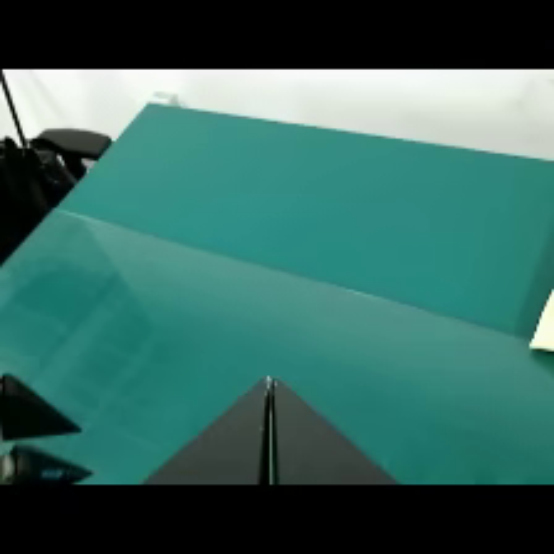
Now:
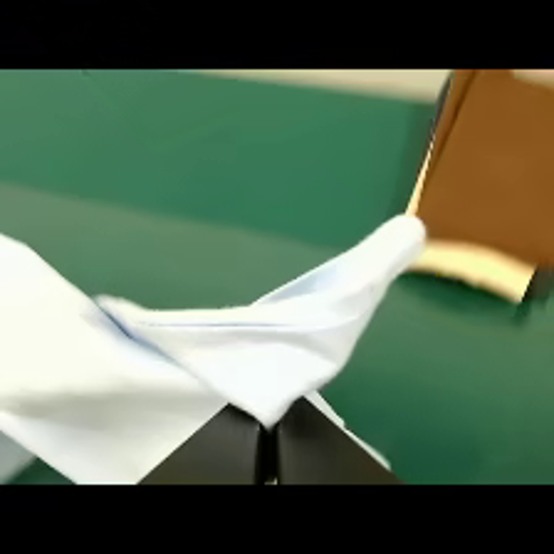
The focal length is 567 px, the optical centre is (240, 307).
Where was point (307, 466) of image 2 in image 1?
on the gripper
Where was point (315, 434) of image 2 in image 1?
on the gripper
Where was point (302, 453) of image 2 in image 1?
on the gripper
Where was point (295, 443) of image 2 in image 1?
on the gripper
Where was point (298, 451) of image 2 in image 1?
on the gripper
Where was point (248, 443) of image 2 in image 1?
on the gripper
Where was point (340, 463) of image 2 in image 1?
on the gripper
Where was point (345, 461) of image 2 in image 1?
on the gripper
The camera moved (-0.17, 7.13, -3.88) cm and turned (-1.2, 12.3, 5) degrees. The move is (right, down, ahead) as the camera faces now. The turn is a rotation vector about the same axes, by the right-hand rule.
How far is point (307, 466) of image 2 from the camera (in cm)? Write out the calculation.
Match in image 1: it moves with the camera, so can't triangulate
Depth by eye ≈ 11.3 cm
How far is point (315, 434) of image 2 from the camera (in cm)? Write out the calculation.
Match in image 1: it moves with the camera, so can't triangulate
Depth by eye ≈ 12.6 cm
